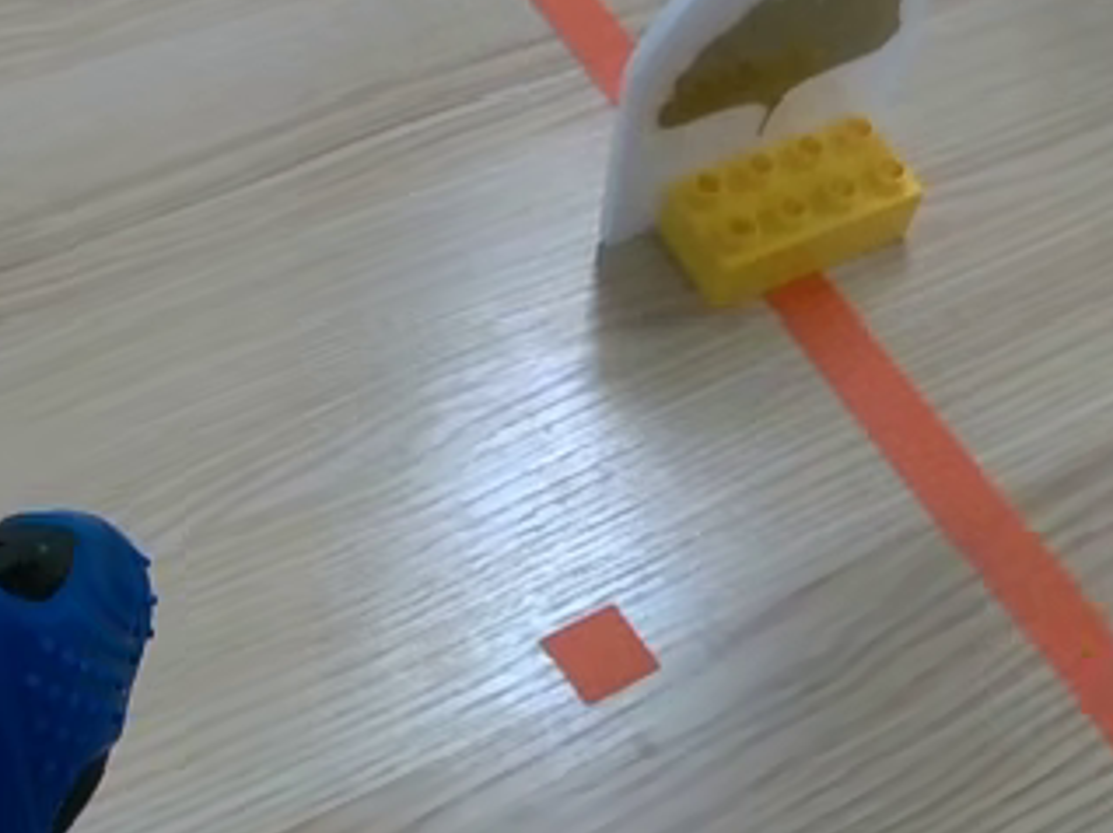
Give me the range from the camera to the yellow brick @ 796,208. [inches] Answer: 14.2
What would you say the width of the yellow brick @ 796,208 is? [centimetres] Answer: 3.5
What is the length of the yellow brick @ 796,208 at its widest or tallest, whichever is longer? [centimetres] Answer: 6.8
